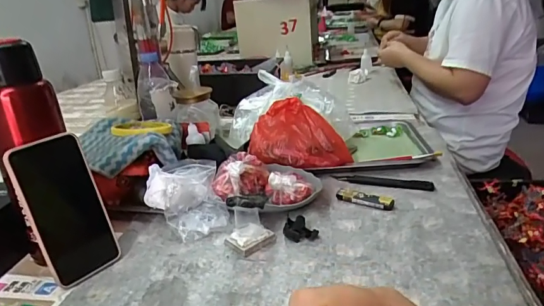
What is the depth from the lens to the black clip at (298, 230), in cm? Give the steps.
Edges: (282, 231), (318, 231)
True span across the line of sight ≈ 4.6 cm
Apparent span = 318 − 282 = 36 px
Focal length ≈ 410 px
Depth = focal length × true span / apparent span = 410 × 4.6 / 36 = 52.4 cm
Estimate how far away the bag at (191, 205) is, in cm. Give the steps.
Edges: (144, 201), (224, 202)
True span across the line of sight ≈ 11.1 cm
Apparent span = √((224 − 144)² + (202 − 201)²) = 80 px
Depth = focal length × true span / apparent span = 410 × 11.1 / 80 = 56.9 cm
